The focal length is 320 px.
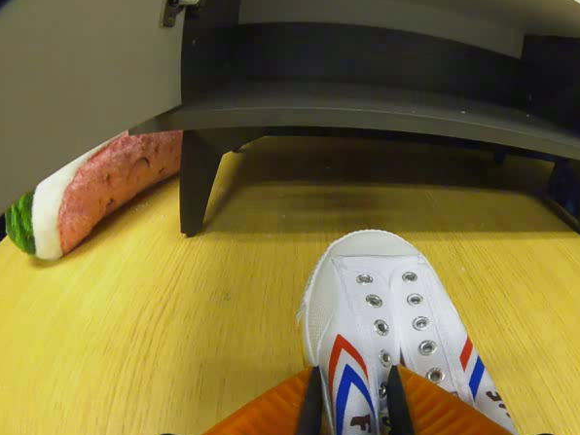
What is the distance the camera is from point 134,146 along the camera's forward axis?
0.316m

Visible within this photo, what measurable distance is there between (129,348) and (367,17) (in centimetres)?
52.2

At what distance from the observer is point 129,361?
0.177 meters

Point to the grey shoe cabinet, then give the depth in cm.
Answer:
[404,44], 37.9 cm

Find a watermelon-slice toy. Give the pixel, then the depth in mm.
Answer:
(92, 192), 283 mm

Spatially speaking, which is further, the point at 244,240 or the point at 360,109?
the point at 244,240

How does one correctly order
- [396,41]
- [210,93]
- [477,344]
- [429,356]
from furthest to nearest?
[396,41] → [210,93] → [477,344] → [429,356]

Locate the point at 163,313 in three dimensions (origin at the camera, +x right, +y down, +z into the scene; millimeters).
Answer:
(-100, 80, 216)

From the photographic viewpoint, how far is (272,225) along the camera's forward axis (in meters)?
0.310

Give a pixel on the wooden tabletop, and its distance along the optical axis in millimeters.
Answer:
[141,336], 196 millimeters

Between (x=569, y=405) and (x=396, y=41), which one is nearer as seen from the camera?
(x=569, y=405)

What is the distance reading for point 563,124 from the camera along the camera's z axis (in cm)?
28.4

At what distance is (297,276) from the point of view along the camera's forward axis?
24.4 cm

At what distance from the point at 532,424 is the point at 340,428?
0.130 meters

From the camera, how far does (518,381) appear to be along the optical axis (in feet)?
0.435

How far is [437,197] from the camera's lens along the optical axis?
0.345 meters

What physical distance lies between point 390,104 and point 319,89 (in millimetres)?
104

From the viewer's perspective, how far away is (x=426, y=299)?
0.513 feet

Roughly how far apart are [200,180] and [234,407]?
0.214 meters

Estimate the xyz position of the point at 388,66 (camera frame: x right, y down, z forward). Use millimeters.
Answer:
(136, -265, 406)
